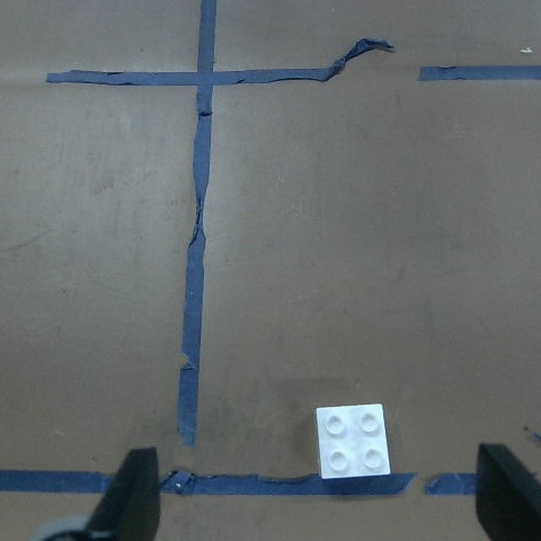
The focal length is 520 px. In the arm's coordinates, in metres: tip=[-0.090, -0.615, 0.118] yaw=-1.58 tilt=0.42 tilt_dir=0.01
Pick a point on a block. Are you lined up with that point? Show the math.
Block: pixel (353, 431)
Spot straight below the gripper: (304, 456)
Offset right in the image ≈ 0.023 m
Offset up in the image ≈ 0.011 m
Image right, in the arm's axes = (cos(yaw), sin(yaw)) = (cos(-1.58), sin(-1.58)) = (-0.009, -1.000)
Image up, in the arm's axes = (-sin(yaw), cos(yaw)) = (1.000, -0.009)
Move = offset right × image right + offset up × image up = 0.023 × (-0.009, -1.000) + 0.011 × (1.000, -0.009) = (0.011, -0.023) m
New position = tip + move = (-0.090, -0.615) + (0.011, -0.023) = (-0.079, -0.638) m
Length of the move = √(0.011² + (-0.023)²) = 0.025 m
Lined up (within 0.02 m)? 0.025 ≥ 0.02, so no
